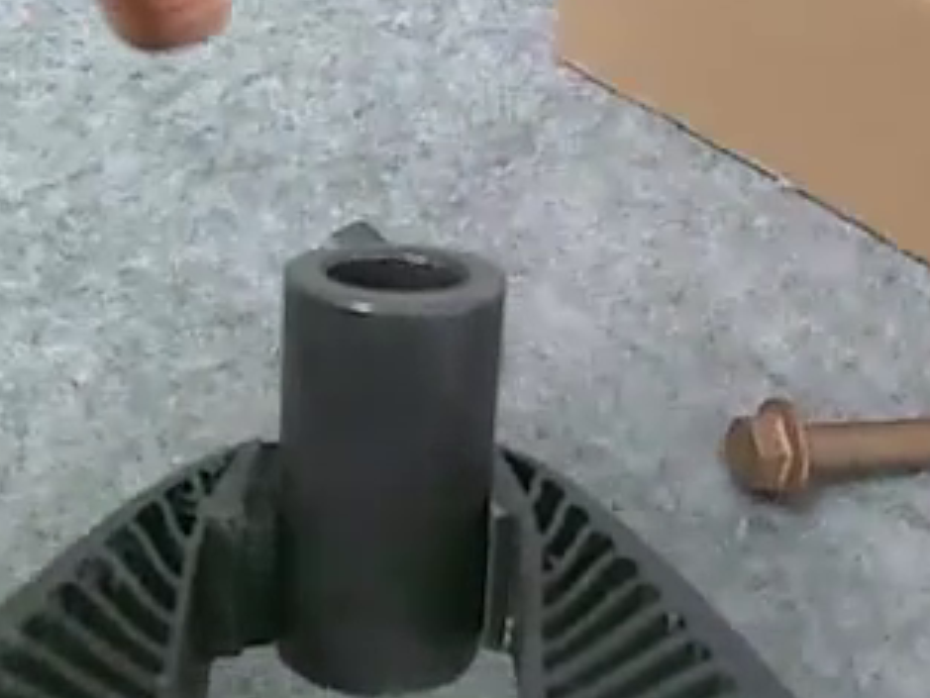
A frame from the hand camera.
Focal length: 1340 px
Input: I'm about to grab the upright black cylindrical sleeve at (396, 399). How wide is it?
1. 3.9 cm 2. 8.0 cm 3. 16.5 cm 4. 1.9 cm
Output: 4
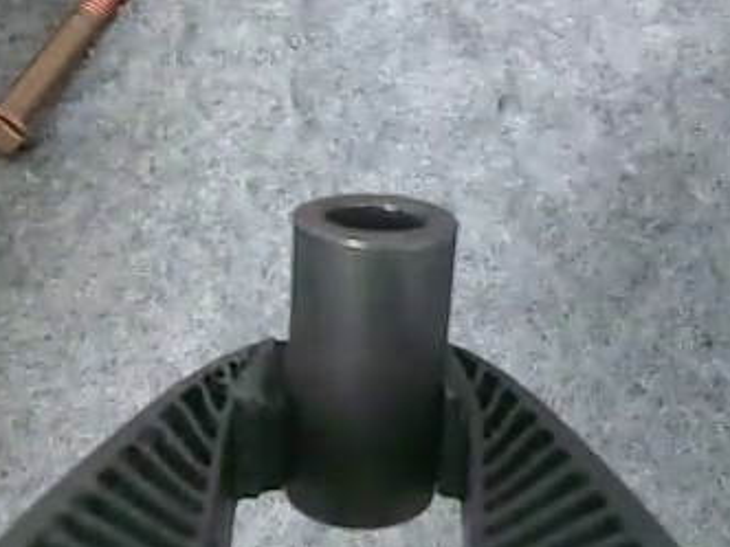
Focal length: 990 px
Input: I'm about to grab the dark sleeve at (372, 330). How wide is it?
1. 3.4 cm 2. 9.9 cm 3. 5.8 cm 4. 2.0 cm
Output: 4
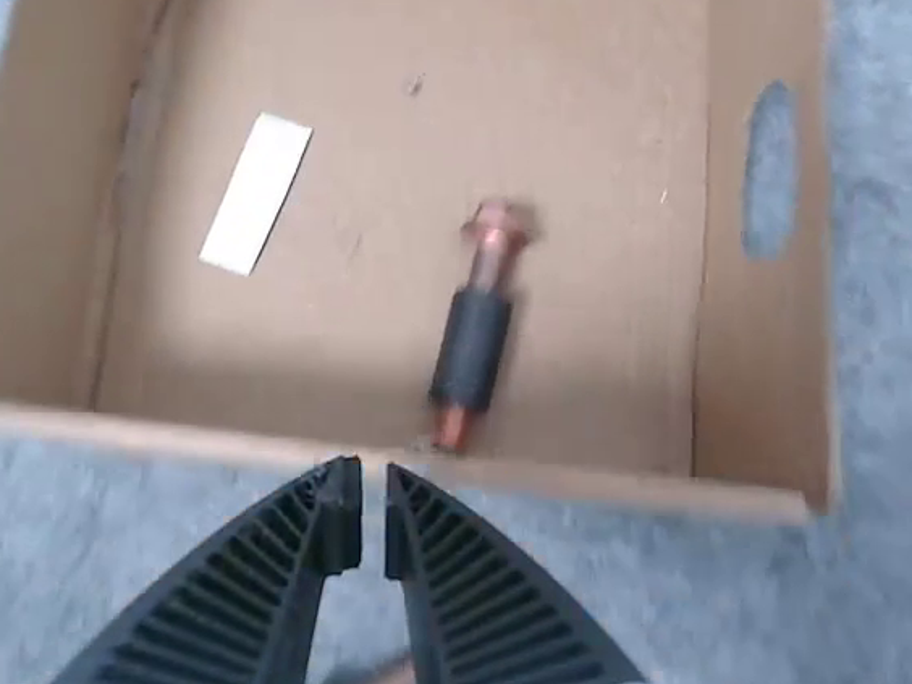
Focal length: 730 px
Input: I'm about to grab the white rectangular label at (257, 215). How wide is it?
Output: 1.8 cm.
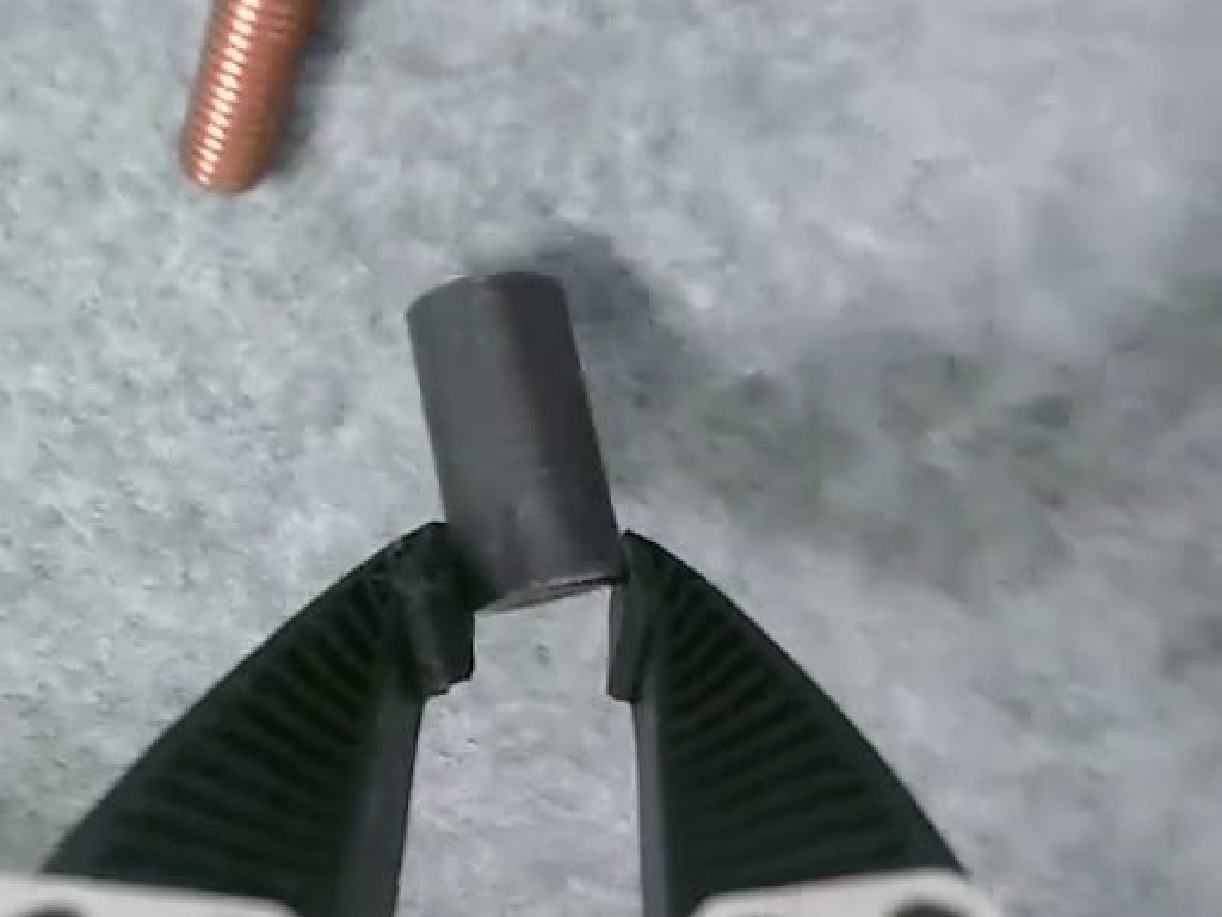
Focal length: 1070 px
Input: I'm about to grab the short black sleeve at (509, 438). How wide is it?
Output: 1.8 cm.
